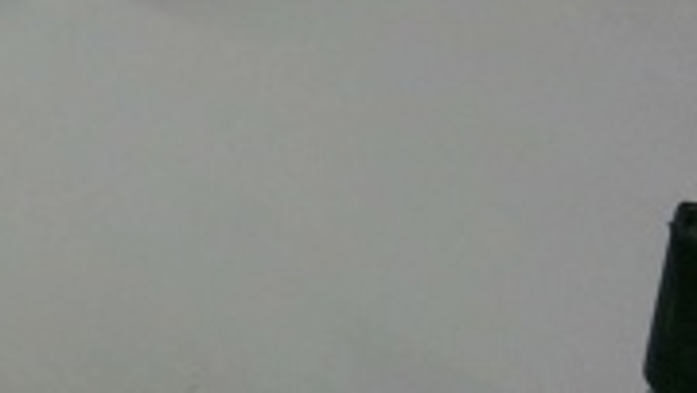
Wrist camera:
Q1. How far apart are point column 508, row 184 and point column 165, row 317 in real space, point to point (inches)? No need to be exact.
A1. approx. 4 inches

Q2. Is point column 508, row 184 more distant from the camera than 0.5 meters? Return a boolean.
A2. false

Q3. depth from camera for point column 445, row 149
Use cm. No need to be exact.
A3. approx. 24 centimeters

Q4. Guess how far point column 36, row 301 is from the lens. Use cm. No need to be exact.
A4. approx. 19 centimeters

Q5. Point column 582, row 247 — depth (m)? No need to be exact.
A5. approx. 0.22 meters

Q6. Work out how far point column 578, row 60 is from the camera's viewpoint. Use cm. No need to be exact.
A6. approx. 28 centimeters

